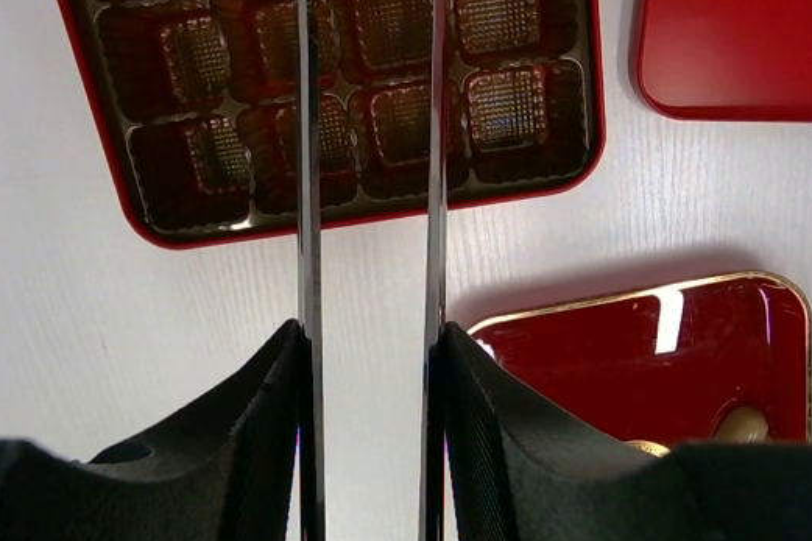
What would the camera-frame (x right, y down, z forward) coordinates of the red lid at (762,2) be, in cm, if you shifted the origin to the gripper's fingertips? 15.6, -12.3, 9.5
